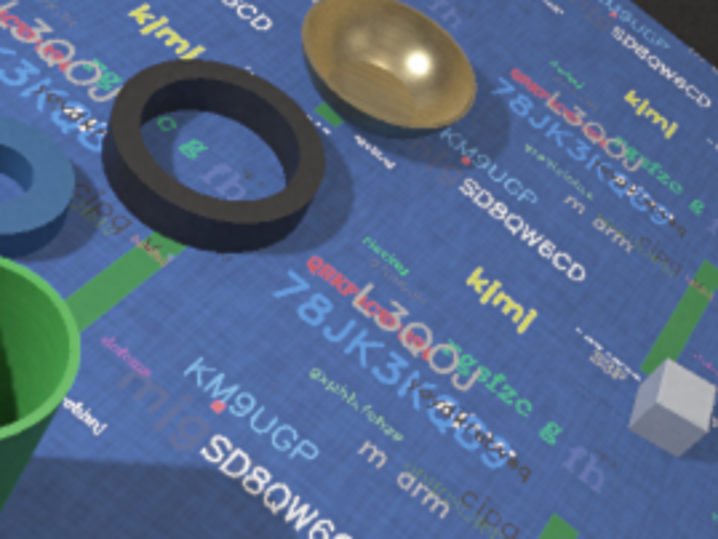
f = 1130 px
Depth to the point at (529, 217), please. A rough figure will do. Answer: 63 cm
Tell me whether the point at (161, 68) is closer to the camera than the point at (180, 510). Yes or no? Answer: No
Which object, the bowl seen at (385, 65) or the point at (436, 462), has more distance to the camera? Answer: The bowl seen at (385, 65)
